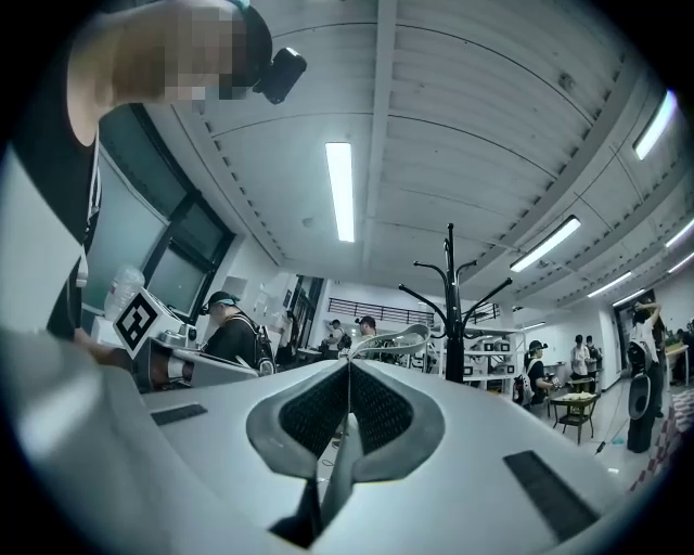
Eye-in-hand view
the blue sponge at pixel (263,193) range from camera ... Not in this picture
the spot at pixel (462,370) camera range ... 0.42 metres
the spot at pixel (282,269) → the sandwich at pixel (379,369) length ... No sandwich in this image
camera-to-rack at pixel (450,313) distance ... 0.50 metres
